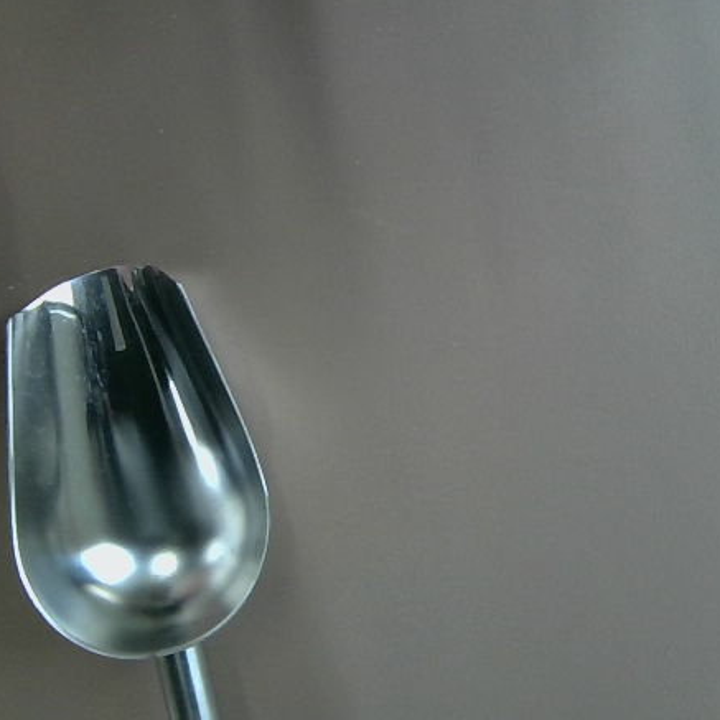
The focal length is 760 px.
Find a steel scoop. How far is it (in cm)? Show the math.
Location: (130, 472)
Edges: (126, 271), (147, 658)
Apparent size = √((147 - 126)² + (658 - 271)²) = 388 px
True size ≈ 14.7 cm
Distance from the camera = focal length × true size / apparent size = 760 × 14.7 / 388 = 28.8 cm
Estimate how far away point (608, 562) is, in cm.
33.4
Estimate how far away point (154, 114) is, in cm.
30.6
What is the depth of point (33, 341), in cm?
29.3
